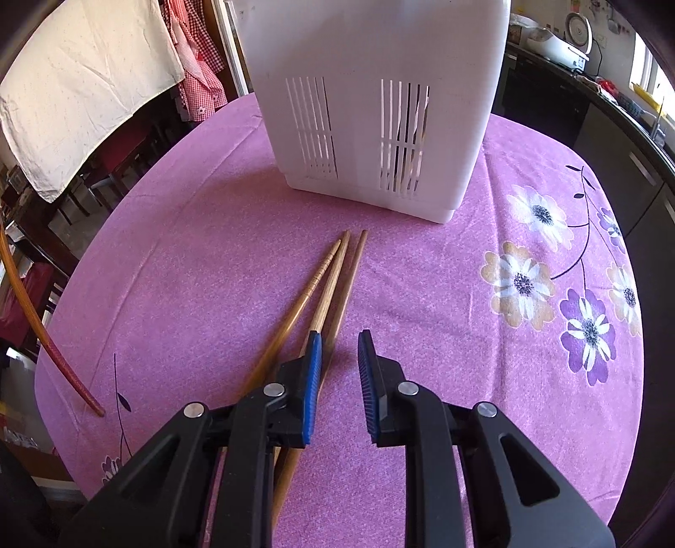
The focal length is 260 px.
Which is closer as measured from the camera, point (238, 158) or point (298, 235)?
point (298, 235)

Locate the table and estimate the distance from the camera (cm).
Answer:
[421, 296], 14.2 cm

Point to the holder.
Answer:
[371,105]

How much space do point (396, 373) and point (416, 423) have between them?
2.8 centimetres

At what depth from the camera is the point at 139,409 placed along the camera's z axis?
4.68 inches

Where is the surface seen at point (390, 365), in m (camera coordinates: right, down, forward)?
(0.021, 0.033, 0.094)

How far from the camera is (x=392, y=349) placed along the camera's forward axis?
0.130 metres

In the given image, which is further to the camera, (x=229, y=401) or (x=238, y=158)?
(x=238, y=158)

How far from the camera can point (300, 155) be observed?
0.535 feet

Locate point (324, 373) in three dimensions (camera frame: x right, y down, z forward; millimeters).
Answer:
(-6, 49, 127)

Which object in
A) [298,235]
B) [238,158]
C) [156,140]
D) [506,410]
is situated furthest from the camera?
[156,140]

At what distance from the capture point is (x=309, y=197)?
0.633 feet

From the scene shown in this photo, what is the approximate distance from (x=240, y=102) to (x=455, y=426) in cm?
48.5

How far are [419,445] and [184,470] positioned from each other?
0.060 meters

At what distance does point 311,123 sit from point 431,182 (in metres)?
0.079

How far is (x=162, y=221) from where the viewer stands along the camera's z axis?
0.671 feet

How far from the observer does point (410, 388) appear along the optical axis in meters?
0.077

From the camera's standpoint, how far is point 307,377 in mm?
86

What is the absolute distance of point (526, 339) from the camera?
0.396 ft
